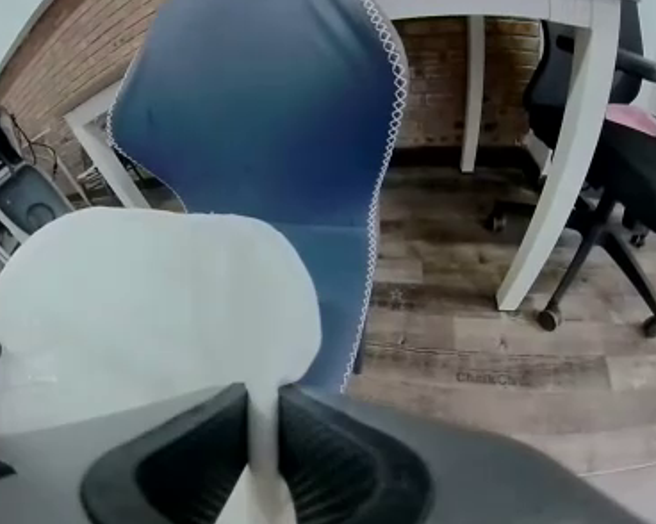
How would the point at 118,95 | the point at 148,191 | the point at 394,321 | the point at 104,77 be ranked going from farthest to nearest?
1. the point at 148,191
2. the point at 394,321
3. the point at 104,77
4. the point at 118,95

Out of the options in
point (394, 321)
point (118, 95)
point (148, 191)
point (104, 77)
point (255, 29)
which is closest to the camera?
point (255, 29)

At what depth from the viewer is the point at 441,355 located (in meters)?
0.694

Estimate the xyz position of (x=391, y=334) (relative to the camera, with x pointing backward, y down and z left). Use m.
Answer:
(-0.755, 0.200, -0.180)

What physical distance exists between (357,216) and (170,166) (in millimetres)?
330

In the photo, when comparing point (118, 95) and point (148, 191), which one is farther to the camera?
point (148, 191)

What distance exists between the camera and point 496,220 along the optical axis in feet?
2.968

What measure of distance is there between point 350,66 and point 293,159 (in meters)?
0.141

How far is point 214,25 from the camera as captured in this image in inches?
10.43

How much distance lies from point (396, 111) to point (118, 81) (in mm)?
565

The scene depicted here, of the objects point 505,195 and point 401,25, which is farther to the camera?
point 505,195

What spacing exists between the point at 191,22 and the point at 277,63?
165 mm

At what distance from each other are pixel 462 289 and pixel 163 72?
908mm

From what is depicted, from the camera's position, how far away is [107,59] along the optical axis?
3.113 feet

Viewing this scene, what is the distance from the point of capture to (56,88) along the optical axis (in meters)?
1.043

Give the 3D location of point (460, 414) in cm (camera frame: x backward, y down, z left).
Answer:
(-59.2, 35.7, -32.9)

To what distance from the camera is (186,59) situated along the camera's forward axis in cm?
29.6

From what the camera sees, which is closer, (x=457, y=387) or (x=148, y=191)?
(x=457, y=387)

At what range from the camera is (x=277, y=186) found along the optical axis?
1.269ft

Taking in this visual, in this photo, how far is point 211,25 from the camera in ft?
0.873

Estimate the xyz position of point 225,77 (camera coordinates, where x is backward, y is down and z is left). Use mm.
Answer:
(-299, -252, 127)

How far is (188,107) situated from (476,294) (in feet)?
2.830

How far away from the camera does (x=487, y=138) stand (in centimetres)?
111.7
